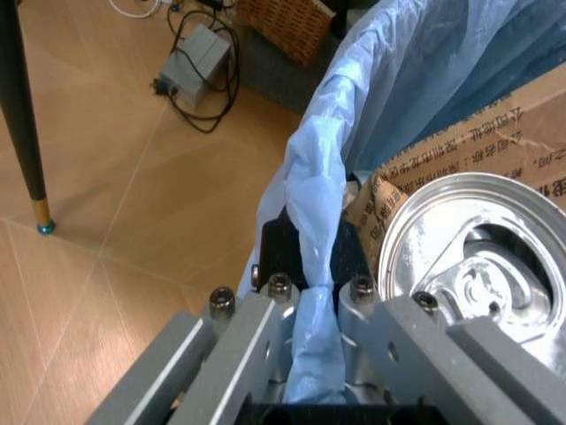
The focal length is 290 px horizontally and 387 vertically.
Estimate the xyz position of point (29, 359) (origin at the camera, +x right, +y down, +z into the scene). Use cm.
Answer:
(-50.5, 21.9, 57.0)

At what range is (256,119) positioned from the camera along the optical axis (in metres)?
0.996

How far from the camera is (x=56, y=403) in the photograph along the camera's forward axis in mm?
559

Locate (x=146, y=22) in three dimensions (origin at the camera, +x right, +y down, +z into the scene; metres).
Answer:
(-0.478, -0.509, 1.008)

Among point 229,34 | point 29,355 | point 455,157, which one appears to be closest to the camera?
point 455,157

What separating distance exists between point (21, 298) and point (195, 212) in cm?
39.4

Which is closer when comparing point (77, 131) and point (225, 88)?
point (77, 131)

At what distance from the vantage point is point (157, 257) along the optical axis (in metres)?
0.722

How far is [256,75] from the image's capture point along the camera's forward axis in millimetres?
1012

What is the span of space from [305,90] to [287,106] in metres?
0.083

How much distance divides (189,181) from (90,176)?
0.815ft

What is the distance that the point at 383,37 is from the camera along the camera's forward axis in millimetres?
152

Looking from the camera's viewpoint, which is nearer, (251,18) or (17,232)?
(17,232)

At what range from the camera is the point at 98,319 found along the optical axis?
2.082ft

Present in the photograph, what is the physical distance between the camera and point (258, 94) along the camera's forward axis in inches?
41.22

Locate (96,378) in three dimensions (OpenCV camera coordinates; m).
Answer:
(-0.386, 0.259, 0.594)

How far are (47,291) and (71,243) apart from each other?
0.091m

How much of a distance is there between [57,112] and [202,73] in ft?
1.355

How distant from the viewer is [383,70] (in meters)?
0.166

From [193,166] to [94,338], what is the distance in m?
0.414

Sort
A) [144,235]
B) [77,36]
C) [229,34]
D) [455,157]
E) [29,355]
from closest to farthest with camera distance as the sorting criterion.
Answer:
1. [455,157]
2. [29,355]
3. [144,235]
4. [77,36]
5. [229,34]

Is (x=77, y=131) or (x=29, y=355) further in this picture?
(x=77, y=131)

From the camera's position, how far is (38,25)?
86.4cm
